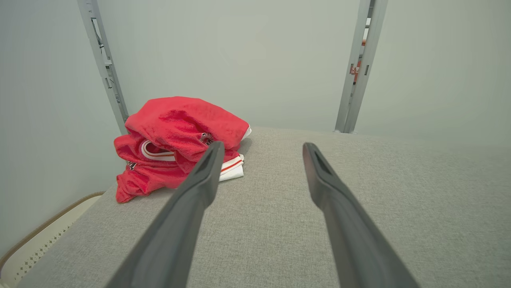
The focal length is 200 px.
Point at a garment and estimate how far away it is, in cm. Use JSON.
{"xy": [176, 140], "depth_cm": 26.8}
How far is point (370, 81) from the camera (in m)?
0.689
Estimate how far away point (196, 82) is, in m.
0.795
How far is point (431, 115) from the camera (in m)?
0.703
